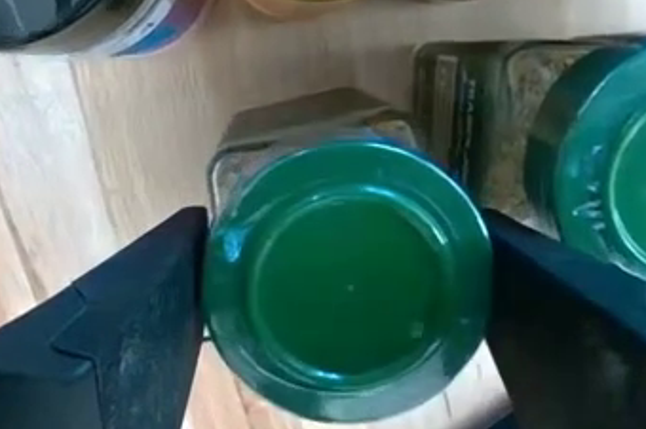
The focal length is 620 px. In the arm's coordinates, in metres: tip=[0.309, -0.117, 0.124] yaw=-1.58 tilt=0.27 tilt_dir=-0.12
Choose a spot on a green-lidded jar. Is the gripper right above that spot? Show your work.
Green-lidded jar: at (348, 279)
Going straight down, the gripper lands at: (343, 233)
Error right in the picture ~ -0.002 m
Error up in the picture ~ 0.000 m
Picture right, in the arm's axes = (cos(yaw), sin(yaw)) = (cos(-1.58), sin(-1.58)) = (-0.009, -1.000)
Picture up, in the arm's axes = (-sin(yaw), cos(yaw)) = (1.000, -0.009)
Move = error right * picture right + error up * picture up = -0.002 * (-0.009, -1.000) + 0.000 * (1.000, -0.009) = (0.000, 0.002) m
Target = tip + move = (0.309, -0.117) + (0.000, 0.002) = (0.309, -0.115) m
Length of the move = sqrt(0.000**2 + 0.002**2) = 0.002 m
Lined up (within 0.02 m)? 0.002 < 0.02, so yes
